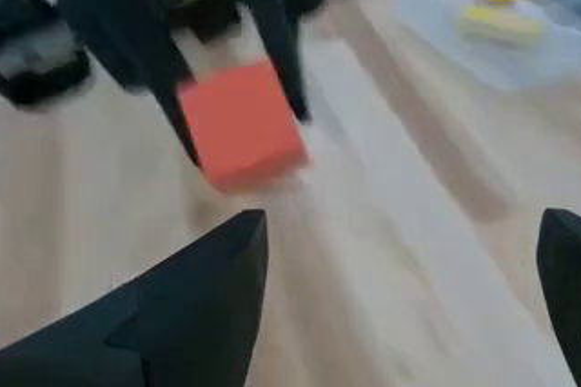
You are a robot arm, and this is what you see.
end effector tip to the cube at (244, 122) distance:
82 millimetres
